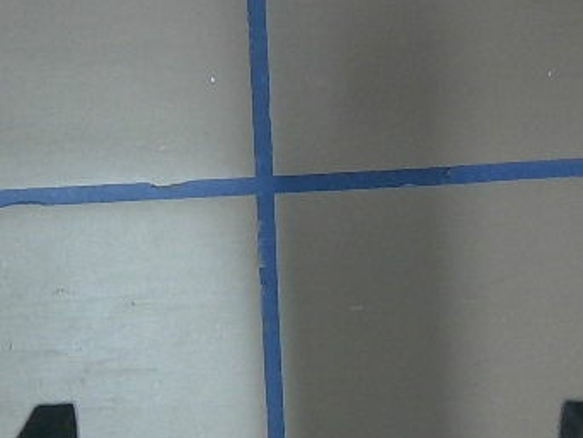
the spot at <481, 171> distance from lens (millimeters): 436
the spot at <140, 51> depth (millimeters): 419
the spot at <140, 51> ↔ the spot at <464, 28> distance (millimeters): 170
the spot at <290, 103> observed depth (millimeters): 426
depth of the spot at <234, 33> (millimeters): 419
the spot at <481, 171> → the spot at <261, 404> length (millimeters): 180
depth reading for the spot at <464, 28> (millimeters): 421
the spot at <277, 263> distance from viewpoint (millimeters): 443
